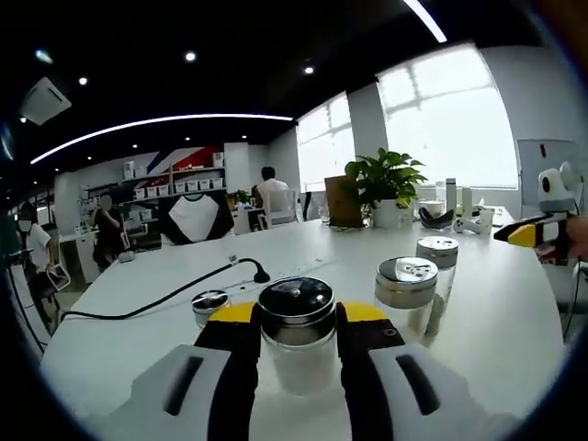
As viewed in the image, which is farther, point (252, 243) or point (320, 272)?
point (252, 243)

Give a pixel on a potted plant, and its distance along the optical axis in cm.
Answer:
(384, 184), 78.7 cm

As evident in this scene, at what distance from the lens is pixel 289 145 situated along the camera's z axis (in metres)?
4.657

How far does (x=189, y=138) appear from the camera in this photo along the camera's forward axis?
13.884ft

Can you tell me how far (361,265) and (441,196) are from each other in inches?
57.93

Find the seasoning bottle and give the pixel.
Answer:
(296, 335)

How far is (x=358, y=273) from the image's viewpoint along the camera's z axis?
0.406 m

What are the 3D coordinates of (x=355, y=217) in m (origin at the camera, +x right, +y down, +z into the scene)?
(0.263, -0.003, 0.893)

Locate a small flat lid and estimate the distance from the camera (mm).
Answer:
(209, 301), 169 mm

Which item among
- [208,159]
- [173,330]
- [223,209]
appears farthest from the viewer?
[208,159]

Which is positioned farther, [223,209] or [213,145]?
[213,145]

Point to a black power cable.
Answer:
[157, 303]

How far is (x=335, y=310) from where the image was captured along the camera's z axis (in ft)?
0.344

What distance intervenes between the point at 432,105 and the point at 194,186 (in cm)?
504.8

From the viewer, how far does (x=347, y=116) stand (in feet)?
9.720

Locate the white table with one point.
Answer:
(478, 303)

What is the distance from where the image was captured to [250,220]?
294.2cm

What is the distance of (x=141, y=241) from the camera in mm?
3254

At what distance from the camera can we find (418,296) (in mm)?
112

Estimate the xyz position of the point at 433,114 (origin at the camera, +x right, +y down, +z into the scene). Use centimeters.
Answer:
(164.5, -127.7, 170.1)

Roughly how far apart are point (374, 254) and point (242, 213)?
2.524m

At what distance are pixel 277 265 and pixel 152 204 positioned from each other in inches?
191.64
